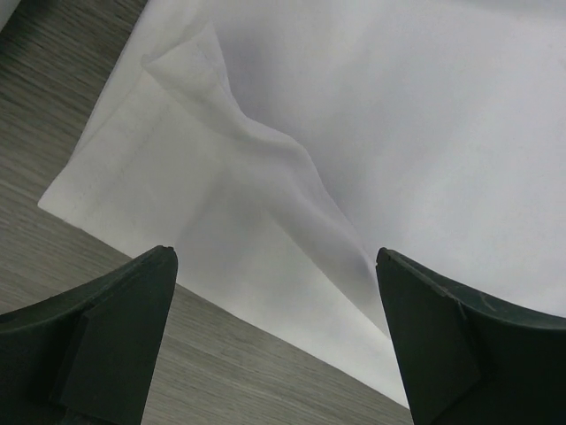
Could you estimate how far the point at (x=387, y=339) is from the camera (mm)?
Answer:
202
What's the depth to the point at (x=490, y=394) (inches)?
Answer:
2.8
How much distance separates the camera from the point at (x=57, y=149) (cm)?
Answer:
15.5
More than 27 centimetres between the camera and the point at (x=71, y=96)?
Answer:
Nope.
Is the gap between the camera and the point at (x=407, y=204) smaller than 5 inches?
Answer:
Nope.
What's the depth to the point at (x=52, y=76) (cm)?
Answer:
14.9
